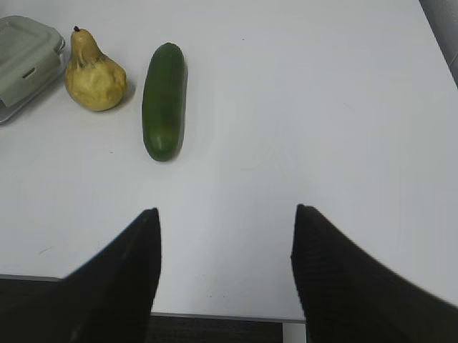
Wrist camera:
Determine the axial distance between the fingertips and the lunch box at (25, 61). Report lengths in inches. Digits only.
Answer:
12.4
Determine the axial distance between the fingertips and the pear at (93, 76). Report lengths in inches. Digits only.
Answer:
11.6
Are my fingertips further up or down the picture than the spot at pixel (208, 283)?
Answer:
up
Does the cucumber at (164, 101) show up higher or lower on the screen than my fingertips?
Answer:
higher
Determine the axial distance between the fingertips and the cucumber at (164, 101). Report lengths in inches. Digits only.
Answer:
11.1
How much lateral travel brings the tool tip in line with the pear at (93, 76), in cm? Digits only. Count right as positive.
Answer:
-14.1
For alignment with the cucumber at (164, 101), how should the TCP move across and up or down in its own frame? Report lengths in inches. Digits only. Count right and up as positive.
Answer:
-2.5, -1.2
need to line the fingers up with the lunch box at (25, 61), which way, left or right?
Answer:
left
